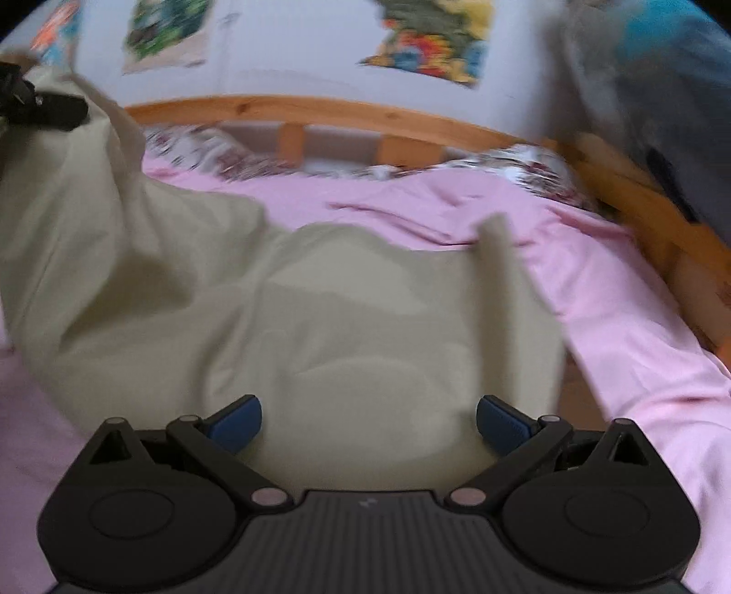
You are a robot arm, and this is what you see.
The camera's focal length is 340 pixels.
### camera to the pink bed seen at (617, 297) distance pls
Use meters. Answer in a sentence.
The pink bed seen at (617, 297) has a depth from the camera of 0.298 meters.

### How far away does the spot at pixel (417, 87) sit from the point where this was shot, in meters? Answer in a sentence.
The estimated depth of the spot at pixel (417, 87) from the camera is 0.566 meters.

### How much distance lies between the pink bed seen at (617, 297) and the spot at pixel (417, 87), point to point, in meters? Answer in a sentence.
The spot at pixel (417, 87) lies at a distance from the pink bed seen at (617, 297) of about 0.543 meters.

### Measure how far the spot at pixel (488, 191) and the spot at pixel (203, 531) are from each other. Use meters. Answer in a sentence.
Going straight from the spot at pixel (488, 191) to the spot at pixel (203, 531) covers 0.460 meters.

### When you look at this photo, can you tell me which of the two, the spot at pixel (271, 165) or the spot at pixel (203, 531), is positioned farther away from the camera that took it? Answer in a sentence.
Of the spot at pixel (271, 165) and the spot at pixel (203, 531), the camera is farther from the spot at pixel (271, 165).

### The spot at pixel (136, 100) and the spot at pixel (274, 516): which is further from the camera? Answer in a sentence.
Seen from the camera, of the spot at pixel (136, 100) and the spot at pixel (274, 516) the further one is the spot at pixel (136, 100).

